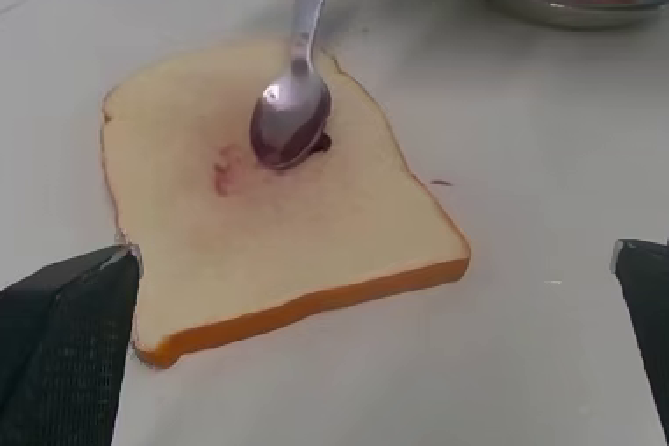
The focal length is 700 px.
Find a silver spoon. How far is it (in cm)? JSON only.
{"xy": [294, 104], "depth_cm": 26.1}
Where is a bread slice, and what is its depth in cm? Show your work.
Location: (250, 248)
Opposite edges: (119, 226), (395, 144)
Apparent size = √((395 - 119)² + (226 - 144)²) = 288 px
True size ≈ 10.9 cm
Distance = focal length × true size / apparent size = 700 × 10.9 / 288 = 26.5 cm
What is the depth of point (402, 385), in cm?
21.3
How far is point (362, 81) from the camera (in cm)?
30.4
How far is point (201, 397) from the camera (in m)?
0.212
